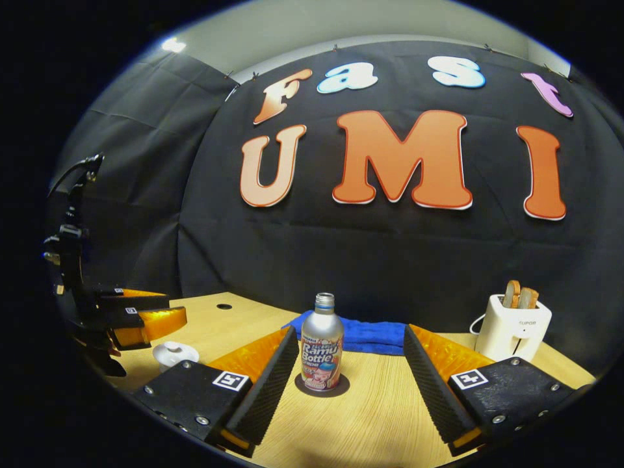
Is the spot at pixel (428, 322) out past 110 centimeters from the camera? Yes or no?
No
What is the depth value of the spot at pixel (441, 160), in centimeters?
Its depth is about 38.4 centimeters.
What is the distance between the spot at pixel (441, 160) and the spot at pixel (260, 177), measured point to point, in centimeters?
Roughly 52.5 centimeters.
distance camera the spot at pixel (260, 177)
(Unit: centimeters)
63.8 centimeters or so.
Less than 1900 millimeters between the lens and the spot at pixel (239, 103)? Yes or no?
Yes
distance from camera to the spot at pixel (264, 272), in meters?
About 0.640 meters.
